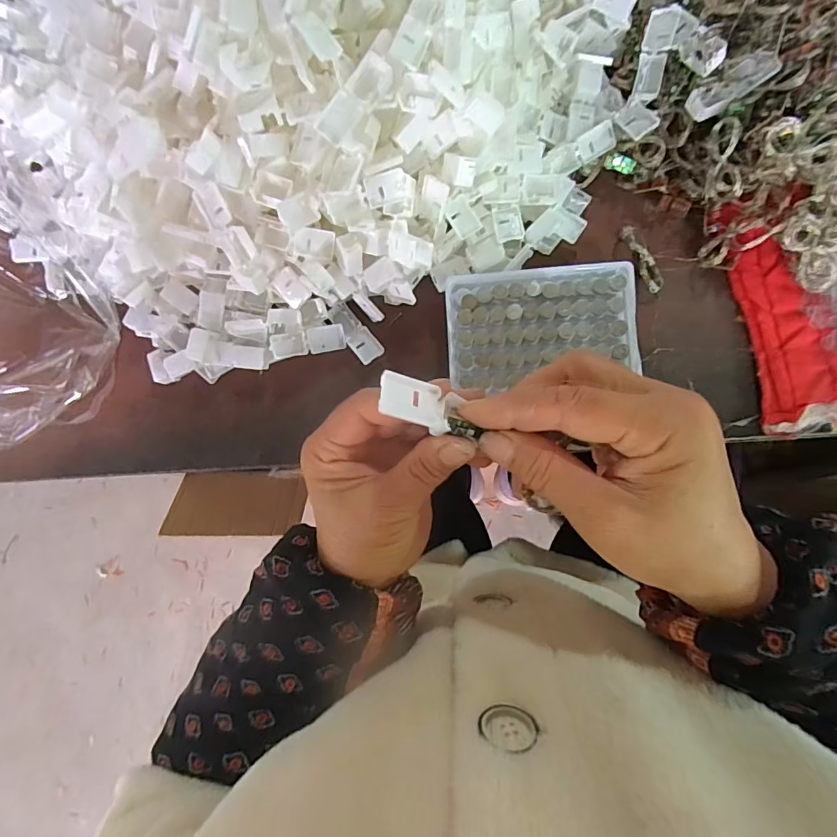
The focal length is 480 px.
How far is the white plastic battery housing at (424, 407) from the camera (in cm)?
20.4
